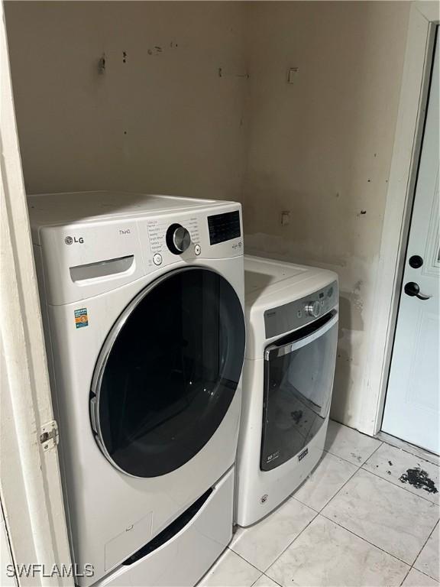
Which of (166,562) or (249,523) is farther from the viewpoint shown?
(249,523)

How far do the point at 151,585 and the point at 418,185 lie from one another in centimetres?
182

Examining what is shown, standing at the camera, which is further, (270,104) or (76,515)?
(270,104)

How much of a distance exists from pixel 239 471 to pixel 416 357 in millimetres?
1069

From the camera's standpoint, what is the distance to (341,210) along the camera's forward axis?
81.6 inches

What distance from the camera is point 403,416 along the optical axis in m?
2.15

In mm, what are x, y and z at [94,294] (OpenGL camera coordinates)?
(-259, -2, -866)

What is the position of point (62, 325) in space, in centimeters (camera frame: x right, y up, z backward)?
(-32, -7, -84)

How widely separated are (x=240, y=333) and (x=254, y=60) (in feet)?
5.41

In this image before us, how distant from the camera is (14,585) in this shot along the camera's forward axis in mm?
907

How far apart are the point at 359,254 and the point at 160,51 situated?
128cm

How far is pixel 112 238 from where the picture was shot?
88 cm

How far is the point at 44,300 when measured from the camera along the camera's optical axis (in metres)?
0.83

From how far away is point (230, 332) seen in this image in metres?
1.26

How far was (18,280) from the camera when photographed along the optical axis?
2.50 ft

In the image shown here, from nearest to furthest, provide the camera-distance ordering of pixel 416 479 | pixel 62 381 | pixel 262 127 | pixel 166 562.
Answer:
pixel 62 381
pixel 166 562
pixel 416 479
pixel 262 127

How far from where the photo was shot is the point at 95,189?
1698 mm

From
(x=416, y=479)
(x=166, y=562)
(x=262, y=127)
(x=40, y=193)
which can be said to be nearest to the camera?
(x=166, y=562)

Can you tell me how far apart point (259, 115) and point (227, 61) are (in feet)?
1.03

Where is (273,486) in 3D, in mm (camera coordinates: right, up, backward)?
(210, -754, -1642)

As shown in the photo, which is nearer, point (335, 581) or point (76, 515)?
point (76, 515)

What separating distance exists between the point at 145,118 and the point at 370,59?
1011mm

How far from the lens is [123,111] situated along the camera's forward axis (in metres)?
1.71
